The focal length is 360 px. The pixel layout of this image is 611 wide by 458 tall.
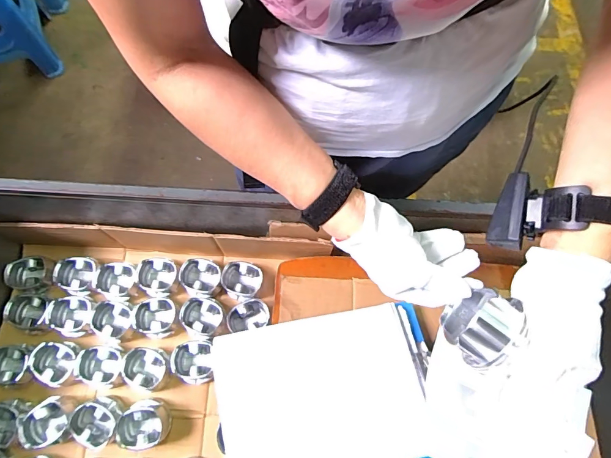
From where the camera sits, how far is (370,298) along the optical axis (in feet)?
2.063

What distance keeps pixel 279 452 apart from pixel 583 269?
0.451 meters

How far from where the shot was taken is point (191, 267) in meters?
0.683

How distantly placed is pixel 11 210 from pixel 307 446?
0.589m

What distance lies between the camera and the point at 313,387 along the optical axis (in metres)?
0.567

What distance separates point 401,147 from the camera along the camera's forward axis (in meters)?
0.397

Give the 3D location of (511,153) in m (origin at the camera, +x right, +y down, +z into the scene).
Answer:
(0.720, -0.266, 1.332)

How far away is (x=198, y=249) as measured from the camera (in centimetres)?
66.5

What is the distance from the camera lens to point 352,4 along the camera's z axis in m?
0.240

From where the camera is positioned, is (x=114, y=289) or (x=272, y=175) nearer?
(x=272, y=175)

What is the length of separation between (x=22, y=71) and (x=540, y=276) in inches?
65.93

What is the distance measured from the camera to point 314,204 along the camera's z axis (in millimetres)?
334

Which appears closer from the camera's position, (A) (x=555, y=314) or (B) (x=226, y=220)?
(A) (x=555, y=314)

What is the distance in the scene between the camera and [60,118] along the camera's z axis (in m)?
1.263

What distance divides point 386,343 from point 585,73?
0.424m

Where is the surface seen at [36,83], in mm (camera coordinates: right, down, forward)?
(-998, -538, 1297)

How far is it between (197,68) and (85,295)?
21.52 inches

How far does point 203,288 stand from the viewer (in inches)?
26.23

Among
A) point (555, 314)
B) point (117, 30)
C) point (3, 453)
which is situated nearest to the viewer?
point (117, 30)

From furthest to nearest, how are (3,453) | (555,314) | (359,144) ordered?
(3,453), (359,144), (555,314)

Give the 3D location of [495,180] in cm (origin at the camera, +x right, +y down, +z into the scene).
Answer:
(65.6, -16.6, 130.5)

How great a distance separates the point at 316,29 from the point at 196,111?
116 mm

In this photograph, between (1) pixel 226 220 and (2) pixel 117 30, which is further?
(1) pixel 226 220
